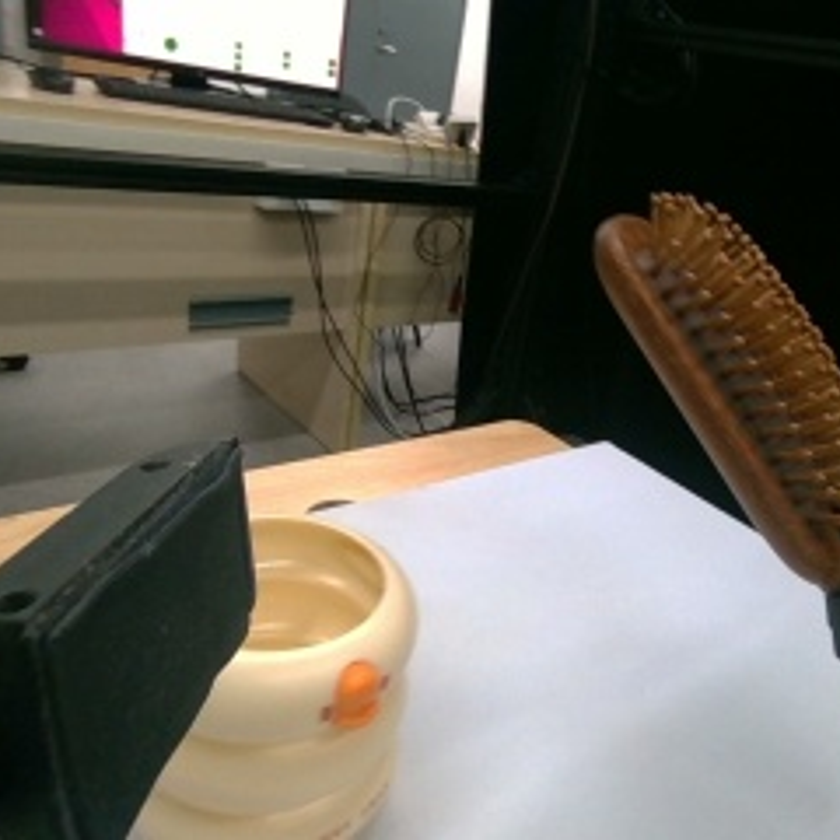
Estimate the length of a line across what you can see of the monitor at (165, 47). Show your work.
Real span ≈ 59.8 cm
Edge pixels: (33, 47), (341, 47)
Apparent span = 341 − 33 = 308 px
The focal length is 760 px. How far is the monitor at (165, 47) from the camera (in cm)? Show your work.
Depth = focal length × real span ÷ apparent span = 760 × 59.8 ÷ 308 = 147.6 cm
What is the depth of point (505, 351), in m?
1.54
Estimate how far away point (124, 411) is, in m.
1.82
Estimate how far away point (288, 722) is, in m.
0.24
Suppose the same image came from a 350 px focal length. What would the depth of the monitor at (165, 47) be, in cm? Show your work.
Depth = focal length × real span ÷ apparent span = 350 × 59.8 ÷ 308 = 68.0 cm
